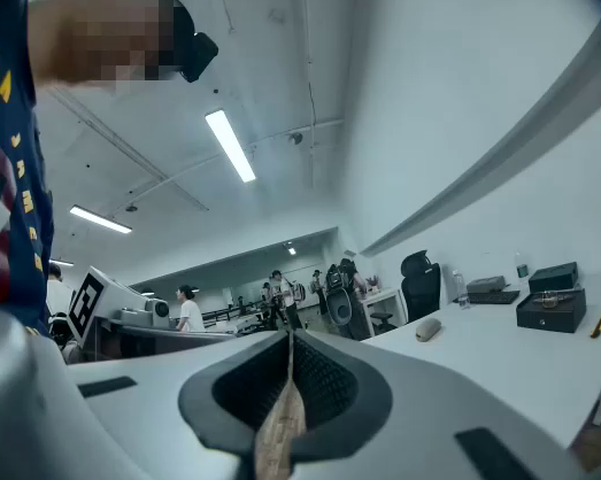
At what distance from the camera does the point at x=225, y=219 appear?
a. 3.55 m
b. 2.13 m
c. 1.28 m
a

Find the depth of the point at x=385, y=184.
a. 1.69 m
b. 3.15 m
a

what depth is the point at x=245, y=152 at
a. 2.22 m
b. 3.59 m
a

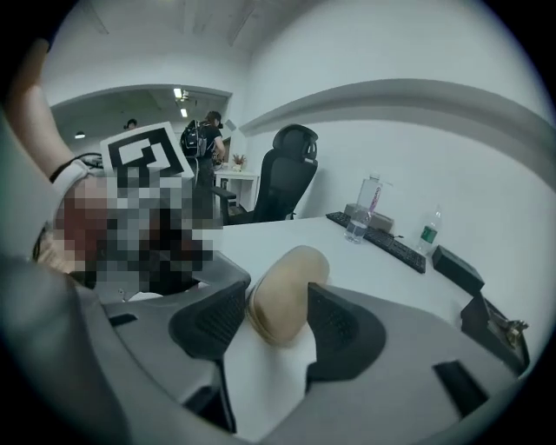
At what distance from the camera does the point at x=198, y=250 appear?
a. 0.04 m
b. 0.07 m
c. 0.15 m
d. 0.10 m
d

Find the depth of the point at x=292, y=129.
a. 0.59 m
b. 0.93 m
a

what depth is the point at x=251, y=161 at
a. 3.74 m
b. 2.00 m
b

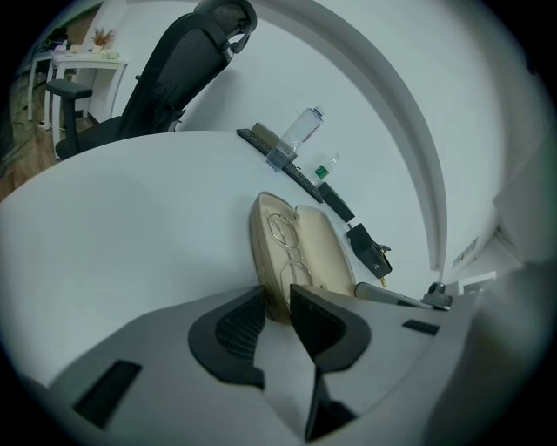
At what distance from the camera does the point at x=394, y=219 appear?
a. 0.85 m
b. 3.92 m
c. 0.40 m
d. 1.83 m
a

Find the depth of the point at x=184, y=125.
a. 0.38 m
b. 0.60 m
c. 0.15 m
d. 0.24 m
b

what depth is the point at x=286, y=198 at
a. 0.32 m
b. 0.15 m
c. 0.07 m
a

